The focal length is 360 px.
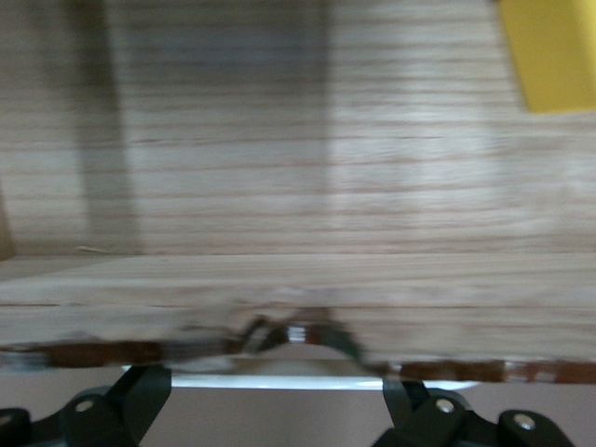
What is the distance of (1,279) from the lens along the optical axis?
0.17 m

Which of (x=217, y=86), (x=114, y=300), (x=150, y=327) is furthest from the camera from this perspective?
(x=217, y=86)

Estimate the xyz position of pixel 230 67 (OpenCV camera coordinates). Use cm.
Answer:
(-3.3, -7.4, 16.7)

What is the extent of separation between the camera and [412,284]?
15.9 cm

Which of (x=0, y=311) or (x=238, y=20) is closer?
(x=0, y=311)

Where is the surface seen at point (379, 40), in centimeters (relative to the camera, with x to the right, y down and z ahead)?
(3.6, -8.6, 16.4)

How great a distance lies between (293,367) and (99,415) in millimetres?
65

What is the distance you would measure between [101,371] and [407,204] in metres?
0.28

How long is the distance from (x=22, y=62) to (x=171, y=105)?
74mm

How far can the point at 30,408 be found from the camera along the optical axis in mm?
314

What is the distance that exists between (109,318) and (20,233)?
10.6 cm

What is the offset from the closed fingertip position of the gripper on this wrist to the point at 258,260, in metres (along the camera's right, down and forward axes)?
(-0.011, -0.046, 0.019)

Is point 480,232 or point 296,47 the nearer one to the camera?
point 296,47

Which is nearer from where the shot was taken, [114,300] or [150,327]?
[150,327]

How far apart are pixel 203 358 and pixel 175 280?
0.06 m

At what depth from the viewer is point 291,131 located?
0.17 meters

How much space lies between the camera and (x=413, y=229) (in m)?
0.19

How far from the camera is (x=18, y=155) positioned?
18.2 cm

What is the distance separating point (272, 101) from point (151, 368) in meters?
0.13

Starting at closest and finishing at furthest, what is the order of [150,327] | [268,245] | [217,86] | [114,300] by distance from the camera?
1. [150,327]
2. [114,300]
3. [217,86]
4. [268,245]

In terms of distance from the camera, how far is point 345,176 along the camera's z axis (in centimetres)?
18.0

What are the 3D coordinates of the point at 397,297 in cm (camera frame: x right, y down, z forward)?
(4.0, 2.9, 14.9)

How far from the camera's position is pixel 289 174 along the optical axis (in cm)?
18.0

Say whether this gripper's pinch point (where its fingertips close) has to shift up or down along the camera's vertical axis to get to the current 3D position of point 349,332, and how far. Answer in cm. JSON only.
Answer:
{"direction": "up", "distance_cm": 2.5}

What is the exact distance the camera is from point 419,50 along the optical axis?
0.543ft

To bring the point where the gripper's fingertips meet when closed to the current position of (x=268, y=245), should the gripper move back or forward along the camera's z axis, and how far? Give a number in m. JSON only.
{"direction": "forward", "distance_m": 0.026}

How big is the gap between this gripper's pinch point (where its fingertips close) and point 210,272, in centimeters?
5.2
